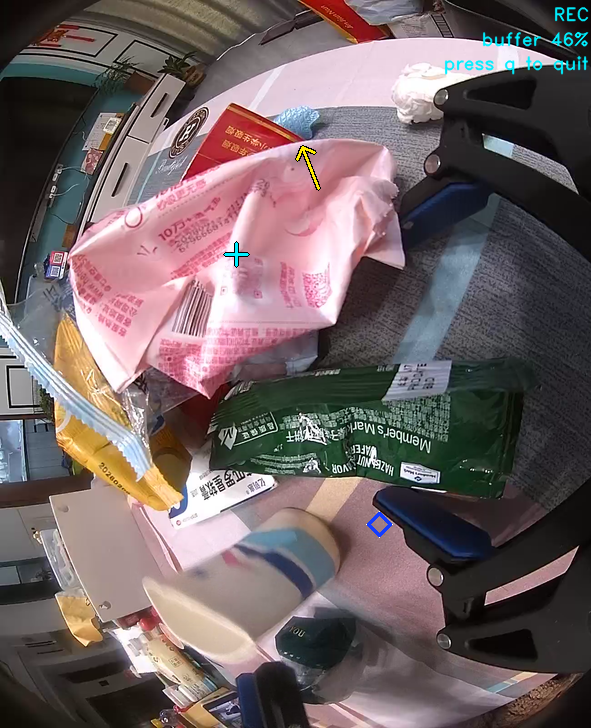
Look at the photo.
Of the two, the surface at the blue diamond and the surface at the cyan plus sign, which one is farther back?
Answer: the surface at the blue diamond
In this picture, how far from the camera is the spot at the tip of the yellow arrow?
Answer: 6.7 cm
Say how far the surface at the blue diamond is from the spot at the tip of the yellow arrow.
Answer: 15.2 cm
